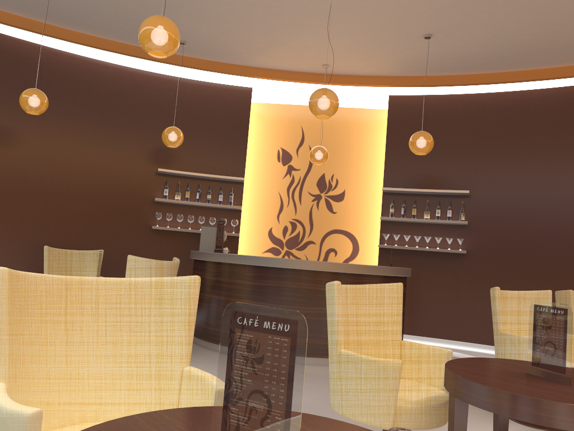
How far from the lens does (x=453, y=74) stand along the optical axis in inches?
290

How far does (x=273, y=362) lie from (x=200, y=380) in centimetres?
88

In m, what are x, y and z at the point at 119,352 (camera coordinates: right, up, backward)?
(-0.64, -0.52, -1.89)

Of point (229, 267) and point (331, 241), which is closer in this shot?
point (229, 267)

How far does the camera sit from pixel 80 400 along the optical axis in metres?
1.81

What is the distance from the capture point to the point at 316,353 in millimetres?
5237

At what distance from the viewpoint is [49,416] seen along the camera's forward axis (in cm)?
171

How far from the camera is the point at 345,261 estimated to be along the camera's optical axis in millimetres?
8476

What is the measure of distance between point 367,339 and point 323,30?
4533mm

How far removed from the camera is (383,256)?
7670 mm

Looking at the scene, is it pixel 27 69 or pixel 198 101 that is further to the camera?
pixel 198 101

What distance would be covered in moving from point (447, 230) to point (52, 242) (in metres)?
5.72

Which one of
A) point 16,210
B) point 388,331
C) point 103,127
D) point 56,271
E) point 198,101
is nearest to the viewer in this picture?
point 388,331

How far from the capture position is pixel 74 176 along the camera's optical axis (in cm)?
717

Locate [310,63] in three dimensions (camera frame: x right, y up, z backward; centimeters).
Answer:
(35, 226, -738)

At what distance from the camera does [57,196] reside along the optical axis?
7.05m

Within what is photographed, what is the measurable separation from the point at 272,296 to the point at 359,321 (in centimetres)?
243

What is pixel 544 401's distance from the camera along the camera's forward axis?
181 centimetres

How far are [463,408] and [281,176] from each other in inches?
268

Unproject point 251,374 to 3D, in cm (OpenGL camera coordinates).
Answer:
(-7, -33, -103)

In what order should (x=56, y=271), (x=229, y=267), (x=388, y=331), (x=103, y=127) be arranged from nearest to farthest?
1. (x=388, y=331)
2. (x=229, y=267)
3. (x=56, y=271)
4. (x=103, y=127)

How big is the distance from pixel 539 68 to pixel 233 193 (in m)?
4.79
